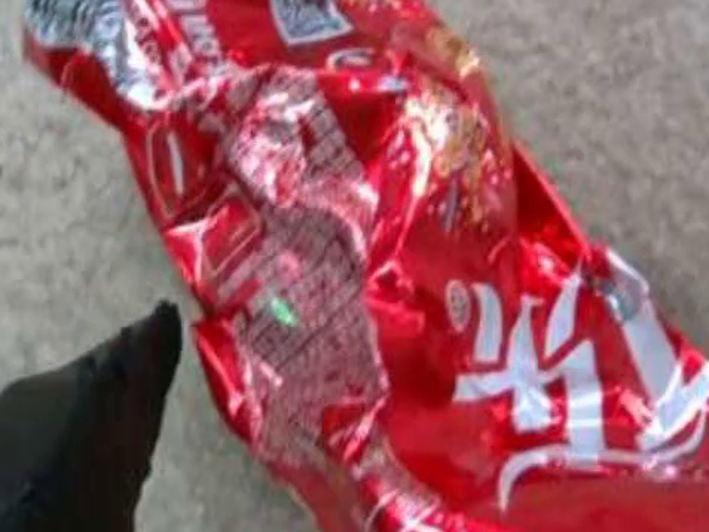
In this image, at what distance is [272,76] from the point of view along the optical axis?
0.111 metres

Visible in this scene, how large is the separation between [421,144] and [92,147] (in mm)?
89

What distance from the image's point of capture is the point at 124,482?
0.110 m

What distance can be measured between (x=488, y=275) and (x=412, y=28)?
0.120 feet

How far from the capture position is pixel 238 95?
0.109 metres

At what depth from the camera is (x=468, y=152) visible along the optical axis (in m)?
0.108

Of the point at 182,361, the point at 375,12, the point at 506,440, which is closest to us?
the point at 506,440

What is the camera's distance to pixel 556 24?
0.149 m

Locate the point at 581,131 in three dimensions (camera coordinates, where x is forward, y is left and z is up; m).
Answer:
(0.142, -0.045, 0.020)

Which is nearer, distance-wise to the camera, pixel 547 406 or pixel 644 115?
pixel 547 406

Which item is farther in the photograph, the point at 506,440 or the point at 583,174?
the point at 583,174

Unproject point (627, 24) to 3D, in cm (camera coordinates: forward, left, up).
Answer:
(14.6, -5.5, 3.6)

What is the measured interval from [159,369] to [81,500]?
0.032m

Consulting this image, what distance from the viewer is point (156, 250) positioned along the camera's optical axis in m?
0.154

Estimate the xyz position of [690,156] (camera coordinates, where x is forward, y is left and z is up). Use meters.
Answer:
(0.136, -0.065, 0.016)

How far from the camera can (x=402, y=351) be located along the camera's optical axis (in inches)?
3.81

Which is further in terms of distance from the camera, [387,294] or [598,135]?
[598,135]

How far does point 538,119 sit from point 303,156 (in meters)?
0.059

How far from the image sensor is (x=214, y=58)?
0.363 ft

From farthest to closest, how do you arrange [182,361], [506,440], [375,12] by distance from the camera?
[182,361] > [375,12] > [506,440]

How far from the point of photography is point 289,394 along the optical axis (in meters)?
0.103

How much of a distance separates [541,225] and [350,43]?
0.121 ft

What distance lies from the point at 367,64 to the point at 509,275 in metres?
0.032
